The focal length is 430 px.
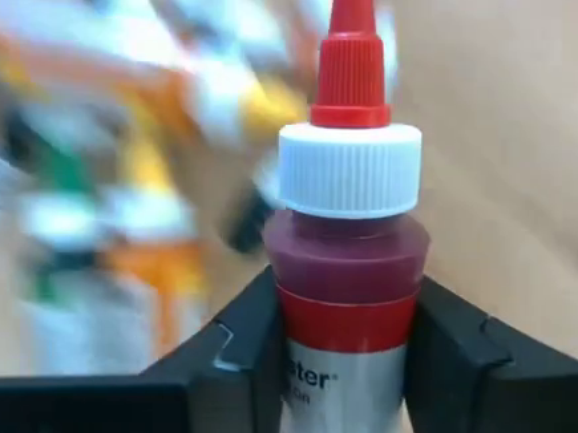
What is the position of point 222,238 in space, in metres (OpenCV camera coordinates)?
(-0.028, 0.009, 0.187)

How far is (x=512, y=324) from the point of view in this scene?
0.543 ft

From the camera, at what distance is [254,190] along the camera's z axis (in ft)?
0.59

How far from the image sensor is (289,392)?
0.08 metres

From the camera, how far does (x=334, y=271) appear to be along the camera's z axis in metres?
0.07

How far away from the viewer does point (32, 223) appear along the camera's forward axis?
0.20m

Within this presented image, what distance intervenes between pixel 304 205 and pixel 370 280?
17 mm

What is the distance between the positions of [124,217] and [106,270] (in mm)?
23

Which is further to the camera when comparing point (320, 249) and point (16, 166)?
point (16, 166)

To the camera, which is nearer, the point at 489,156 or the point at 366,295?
the point at 366,295

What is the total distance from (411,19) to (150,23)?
0.336 ft

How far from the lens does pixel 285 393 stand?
86 millimetres

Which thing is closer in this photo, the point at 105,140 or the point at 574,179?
the point at 574,179

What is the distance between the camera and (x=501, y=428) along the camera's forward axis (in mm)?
55

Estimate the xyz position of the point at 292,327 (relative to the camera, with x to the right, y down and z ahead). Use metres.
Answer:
(0.001, 0.021, 0.081)

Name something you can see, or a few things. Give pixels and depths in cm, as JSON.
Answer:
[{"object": "red bottle", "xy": [347, 243], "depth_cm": 7.5}]

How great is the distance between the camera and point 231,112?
154 mm

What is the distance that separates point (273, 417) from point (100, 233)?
0.413 feet
